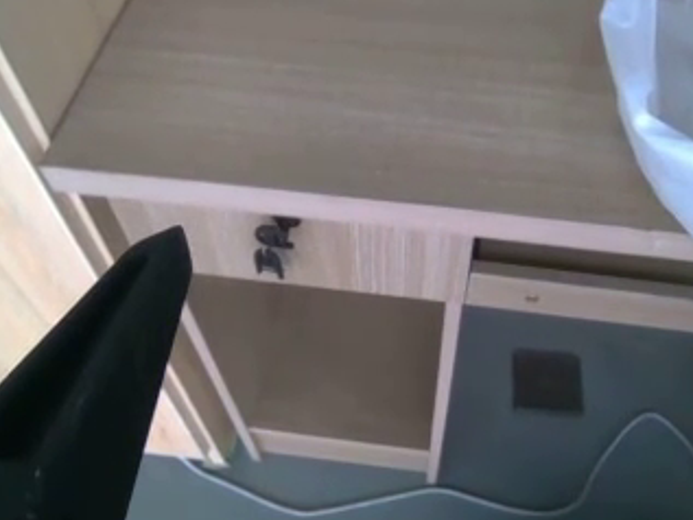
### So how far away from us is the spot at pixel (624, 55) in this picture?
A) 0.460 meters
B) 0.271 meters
A

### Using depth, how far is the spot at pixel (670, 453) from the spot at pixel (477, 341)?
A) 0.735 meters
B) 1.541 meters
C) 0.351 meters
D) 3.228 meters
C

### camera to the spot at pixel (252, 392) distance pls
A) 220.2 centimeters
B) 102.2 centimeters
B

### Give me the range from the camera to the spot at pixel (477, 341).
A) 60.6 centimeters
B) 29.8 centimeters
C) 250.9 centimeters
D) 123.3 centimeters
D

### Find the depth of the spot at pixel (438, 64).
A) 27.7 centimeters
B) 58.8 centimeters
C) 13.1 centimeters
B

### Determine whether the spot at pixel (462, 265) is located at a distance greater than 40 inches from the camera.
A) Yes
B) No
B

